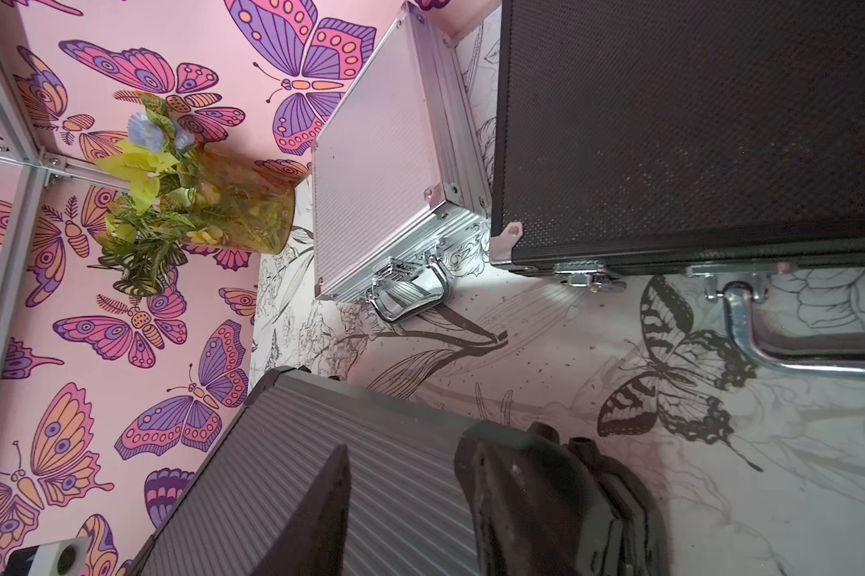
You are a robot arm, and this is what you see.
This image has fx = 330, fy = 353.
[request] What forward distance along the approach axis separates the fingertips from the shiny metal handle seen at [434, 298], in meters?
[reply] 0.203m
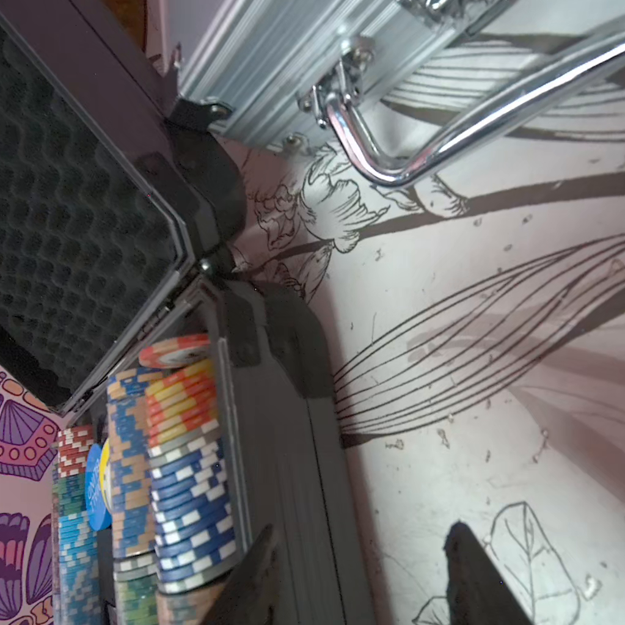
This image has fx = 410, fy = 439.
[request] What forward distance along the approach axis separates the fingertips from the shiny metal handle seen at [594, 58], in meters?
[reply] 0.058m
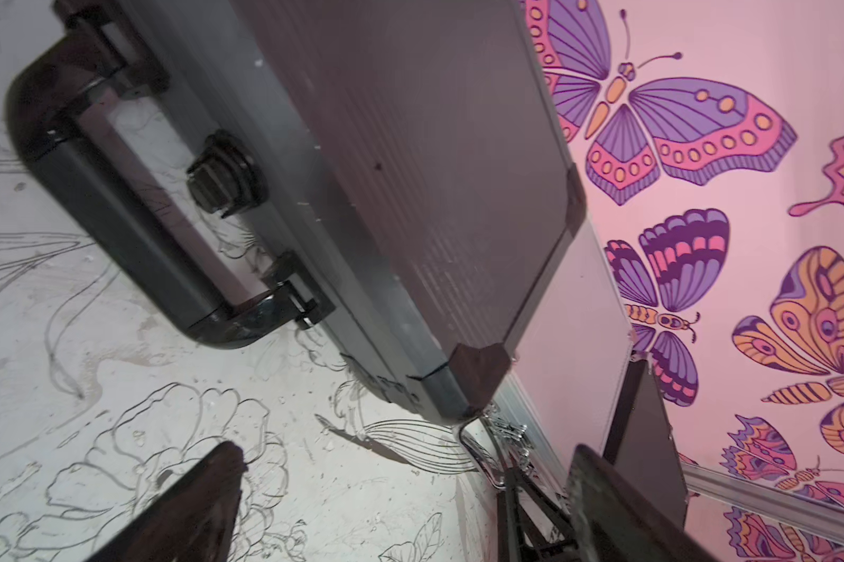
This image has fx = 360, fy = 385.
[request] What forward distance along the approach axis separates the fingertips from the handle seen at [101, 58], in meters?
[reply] 0.096m
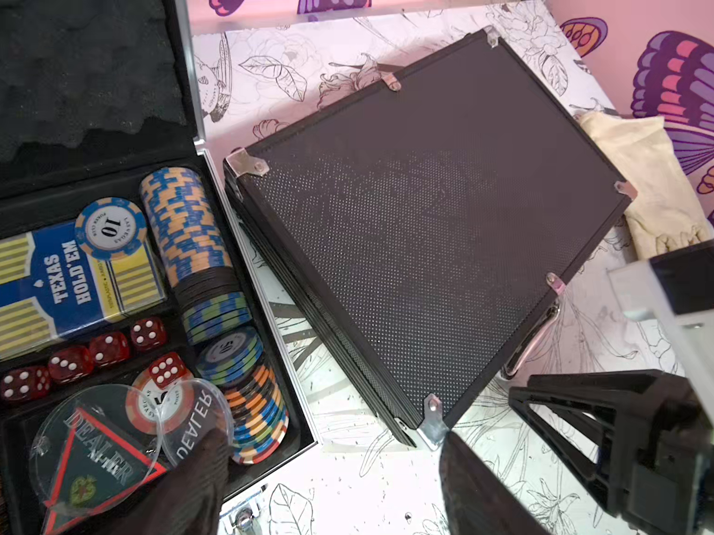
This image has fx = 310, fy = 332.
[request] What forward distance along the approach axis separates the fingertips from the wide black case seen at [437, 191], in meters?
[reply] 0.162m
